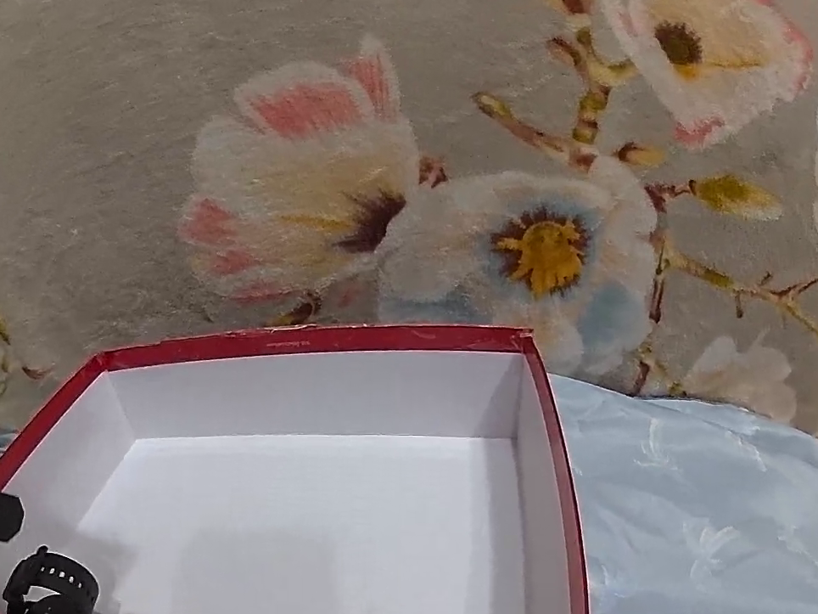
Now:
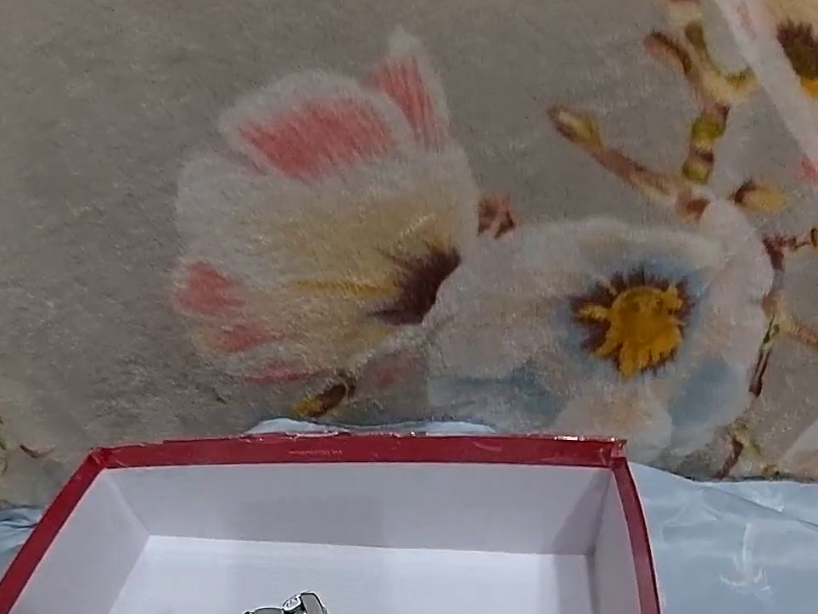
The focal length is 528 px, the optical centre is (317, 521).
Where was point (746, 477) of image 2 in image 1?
[656, 396]
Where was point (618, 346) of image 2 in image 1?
[529, 271]
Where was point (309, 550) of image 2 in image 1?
[276, 440]
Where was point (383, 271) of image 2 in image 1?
[346, 210]
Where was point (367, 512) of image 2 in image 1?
[327, 399]
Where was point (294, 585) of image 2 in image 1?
[264, 464]
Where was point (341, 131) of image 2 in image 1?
[322, 105]
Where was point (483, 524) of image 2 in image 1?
[422, 408]
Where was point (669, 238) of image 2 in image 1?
[565, 184]
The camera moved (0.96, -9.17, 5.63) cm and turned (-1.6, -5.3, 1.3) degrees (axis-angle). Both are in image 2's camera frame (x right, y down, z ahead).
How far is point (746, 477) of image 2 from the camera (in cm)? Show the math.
In image 1: (656, 396)
Lens distortion: too large to triangulate
Depth ≈ 28.5 cm
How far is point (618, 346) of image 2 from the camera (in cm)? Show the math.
In image 1: (529, 271)
Lens distortion: too large to triangulate
Depth ≈ 24.2 cm
